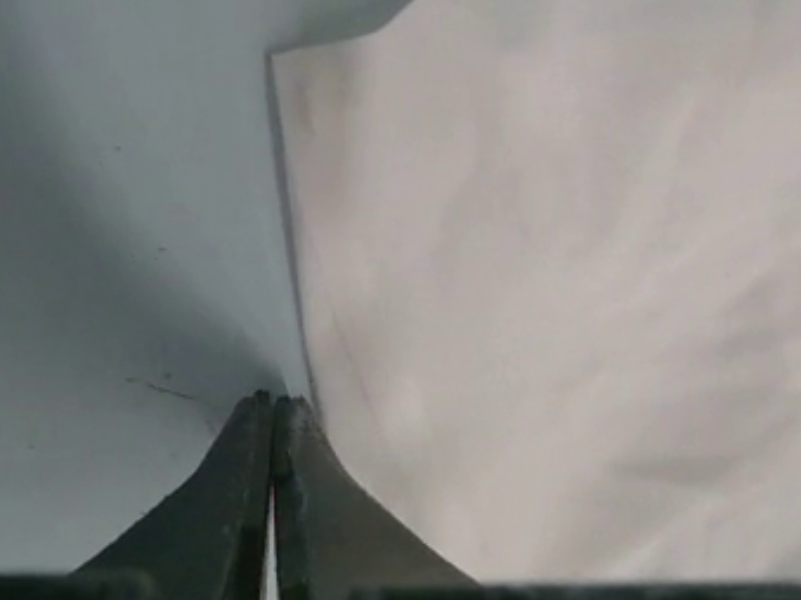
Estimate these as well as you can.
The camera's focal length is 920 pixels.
The side of the gripper that the cloth at pixel (662, 201) is on is the right.
Looking through the camera, the cloth at pixel (662, 201) is about fifteen centimetres away.
